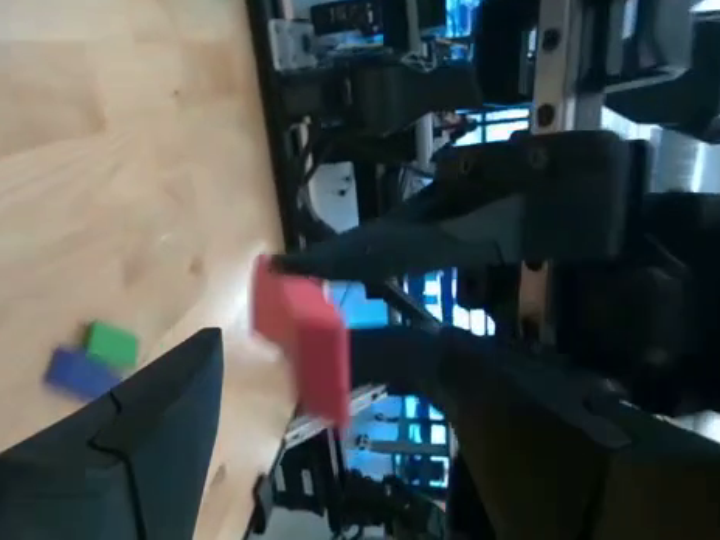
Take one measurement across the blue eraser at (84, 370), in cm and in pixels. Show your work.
True span ≈ 1.9 cm
Endpoints: (75, 394), (90, 358)
Span in the image = √((90 - 75)² + (394 - 358)²) = 39 px
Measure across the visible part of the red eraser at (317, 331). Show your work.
True span ≈ 1.4 cm
Endpoints: (285, 351), (340, 318)
Span in the image = √((340 - 285)² + (351 - 318)²) = 64 px
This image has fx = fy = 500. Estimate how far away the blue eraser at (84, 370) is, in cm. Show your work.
Distance from the camera = focal length × true span / span in the image = 500 × 1.9 / 39 = 24.4 cm
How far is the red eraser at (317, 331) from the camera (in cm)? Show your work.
Distance from the camera = focal length × true span / span in the image = 500 × 1.4 / 64 = 10.9 cm
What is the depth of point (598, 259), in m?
0.118
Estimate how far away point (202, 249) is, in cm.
40.5
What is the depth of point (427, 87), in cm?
50.3
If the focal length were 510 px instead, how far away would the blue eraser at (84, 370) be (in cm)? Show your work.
Distance from the camera = focal length × true span / span in the image = 510 × 1.9 / 39 = 24.8 cm
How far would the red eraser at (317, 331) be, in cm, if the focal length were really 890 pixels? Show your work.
Distance from the camera = focal length × true span / span in the image = 890 × 1.4 / 64 = 19.5 cm
